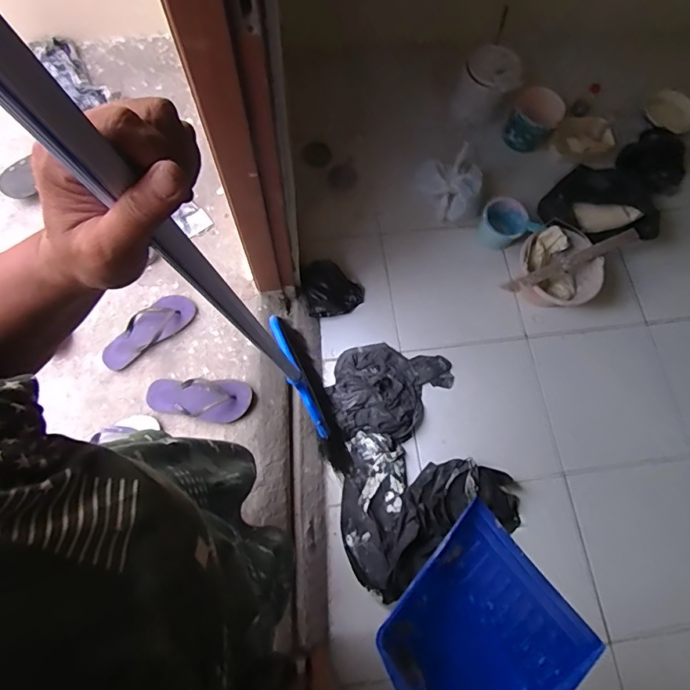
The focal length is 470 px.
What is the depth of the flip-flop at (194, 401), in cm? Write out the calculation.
Edge pixels: (146, 400), (255, 402)
Physical span ≈ 27.9 cm
Span in the image = sqrt((255 - 146)^2 + (402 - 400)^2) = 109 px
Distance = focal length * physical span / span in the image = 470 * 27.9 / 109 = 120.3 cm
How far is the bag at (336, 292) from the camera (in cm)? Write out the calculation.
Edge pixels: (299, 289), (364, 289)
Physical span ≈ 19.9 cm
Span in the image = 364 - 299 = 65 px
Distance = focal length * physical span / span in the image = 470 * 19.9 / 65 = 143.9 cm
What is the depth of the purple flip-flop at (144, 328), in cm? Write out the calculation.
Edge pixels: (103, 361), (193, 300)
Physical span ≈ 29.5 cm
Span in the image = sqrt((193 - 103)^2 + (361 - 300)^2) = 109 px
Distance = focal length * physical span / span in the image = 470 * 29.5 / 109 = 127.2 cm
